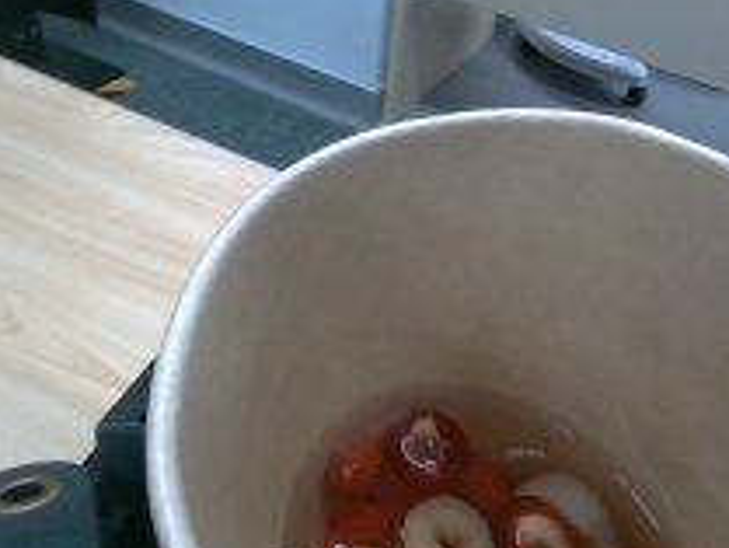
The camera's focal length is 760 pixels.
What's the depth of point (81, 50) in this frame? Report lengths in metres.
1.851 m
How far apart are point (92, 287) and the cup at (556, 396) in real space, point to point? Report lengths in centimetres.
33.2 cm
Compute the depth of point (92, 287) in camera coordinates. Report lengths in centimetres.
40.9 cm
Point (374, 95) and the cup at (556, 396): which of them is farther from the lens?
point (374, 95)
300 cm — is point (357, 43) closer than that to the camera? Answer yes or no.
yes
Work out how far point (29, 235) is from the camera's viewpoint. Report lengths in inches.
17.2 in
